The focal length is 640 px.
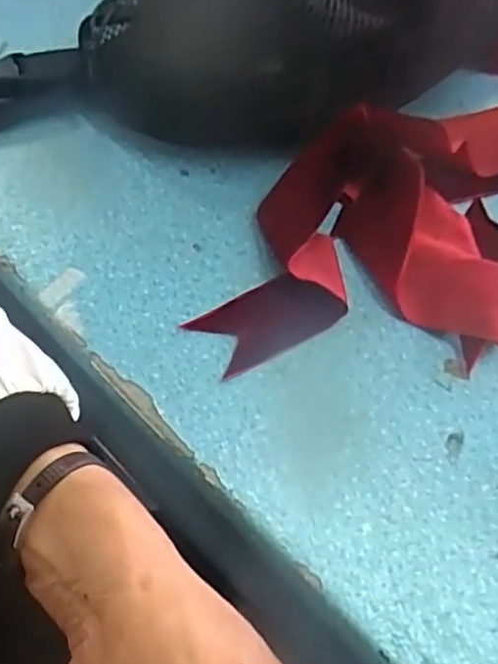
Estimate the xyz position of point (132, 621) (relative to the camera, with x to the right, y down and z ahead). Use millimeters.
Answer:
(-30, 77, 159)

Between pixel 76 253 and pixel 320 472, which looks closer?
pixel 320 472

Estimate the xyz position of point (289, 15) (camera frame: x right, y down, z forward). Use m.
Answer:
(0.017, -0.156, 0.370)

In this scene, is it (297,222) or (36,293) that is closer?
(36,293)

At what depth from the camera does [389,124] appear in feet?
1.237

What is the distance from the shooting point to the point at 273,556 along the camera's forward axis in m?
0.285

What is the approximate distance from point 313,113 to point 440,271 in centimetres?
10.9

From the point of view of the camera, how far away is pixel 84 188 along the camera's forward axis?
36.4cm

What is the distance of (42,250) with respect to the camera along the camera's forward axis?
1.120ft

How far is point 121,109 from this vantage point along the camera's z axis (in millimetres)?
394

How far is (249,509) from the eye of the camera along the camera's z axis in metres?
0.290

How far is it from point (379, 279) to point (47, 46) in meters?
0.247

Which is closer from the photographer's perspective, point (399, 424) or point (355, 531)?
point (355, 531)

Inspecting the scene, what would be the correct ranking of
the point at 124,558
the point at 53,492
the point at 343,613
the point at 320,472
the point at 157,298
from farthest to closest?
the point at 157,298, the point at 320,472, the point at 343,613, the point at 53,492, the point at 124,558

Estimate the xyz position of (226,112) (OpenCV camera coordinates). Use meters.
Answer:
(-0.015, -0.115, 0.381)

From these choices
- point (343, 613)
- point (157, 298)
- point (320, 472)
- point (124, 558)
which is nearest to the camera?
point (124, 558)

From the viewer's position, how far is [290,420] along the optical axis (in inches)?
12.53

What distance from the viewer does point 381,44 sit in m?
0.377

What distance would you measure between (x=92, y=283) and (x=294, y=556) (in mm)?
172

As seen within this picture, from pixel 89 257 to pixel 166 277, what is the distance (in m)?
0.042

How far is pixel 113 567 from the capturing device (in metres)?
0.171

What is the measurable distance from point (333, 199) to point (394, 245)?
0.043 metres

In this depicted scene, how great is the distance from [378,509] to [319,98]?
0.219 metres
